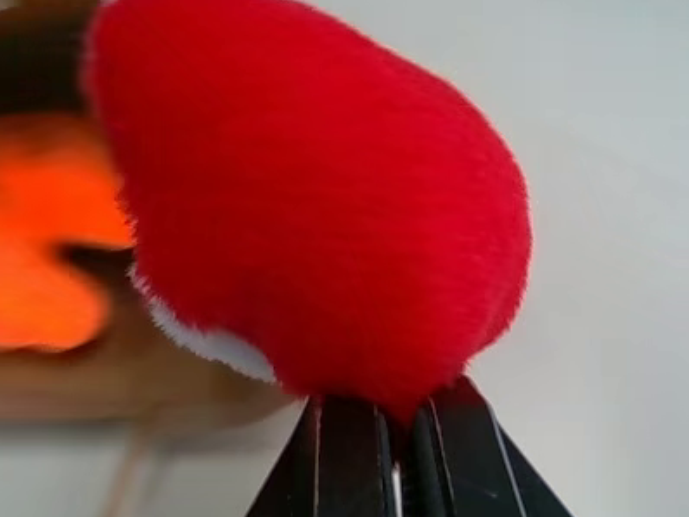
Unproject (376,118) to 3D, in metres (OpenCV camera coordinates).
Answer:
(0.004, -0.017, 0.086)

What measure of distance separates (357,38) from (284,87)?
0.052ft

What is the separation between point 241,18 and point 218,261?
33 millimetres

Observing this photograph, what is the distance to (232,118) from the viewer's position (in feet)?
0.286

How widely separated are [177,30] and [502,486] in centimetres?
7.0

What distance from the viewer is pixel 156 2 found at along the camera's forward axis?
0.315 ft

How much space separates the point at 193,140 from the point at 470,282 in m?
0.040

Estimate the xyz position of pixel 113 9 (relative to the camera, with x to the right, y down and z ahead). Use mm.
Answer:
(-33, -35, 99)

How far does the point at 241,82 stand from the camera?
0.290ft

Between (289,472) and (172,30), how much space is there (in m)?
0.060

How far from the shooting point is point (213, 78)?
8.9cm

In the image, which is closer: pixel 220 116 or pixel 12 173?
pixel 220 116

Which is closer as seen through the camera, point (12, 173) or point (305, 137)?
point (305, 137)

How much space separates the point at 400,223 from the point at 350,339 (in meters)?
0.015

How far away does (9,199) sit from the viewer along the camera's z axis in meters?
0.251

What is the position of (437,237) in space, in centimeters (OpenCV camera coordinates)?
(1.1, -0.2, 8.1)

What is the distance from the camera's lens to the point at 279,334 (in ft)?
0.283

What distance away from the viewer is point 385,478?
0.068 m

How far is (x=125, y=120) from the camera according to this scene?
0.318ft

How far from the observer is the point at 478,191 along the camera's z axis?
0.282 feet

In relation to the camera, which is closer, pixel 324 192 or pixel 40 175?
pixel 324 192
